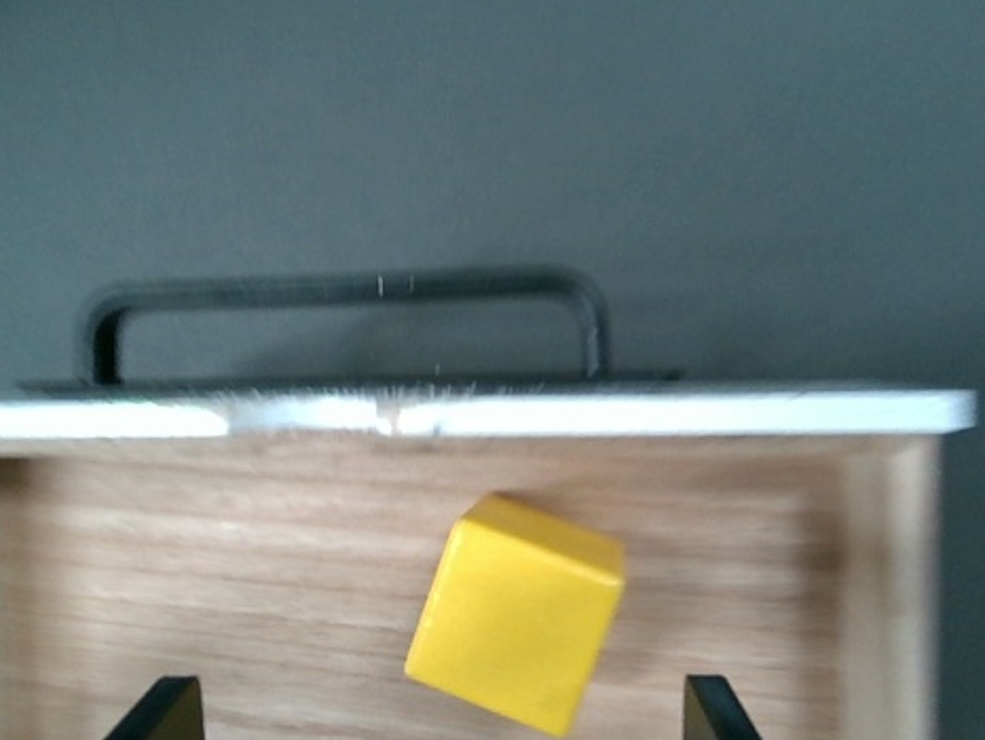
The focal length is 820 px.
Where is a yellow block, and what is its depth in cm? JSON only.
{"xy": [525, 593], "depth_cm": 21.7}
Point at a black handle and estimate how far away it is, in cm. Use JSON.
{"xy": [117, 305], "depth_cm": 24.7}
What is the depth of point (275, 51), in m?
0.359
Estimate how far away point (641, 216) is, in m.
0.351
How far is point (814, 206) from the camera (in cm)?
34.1
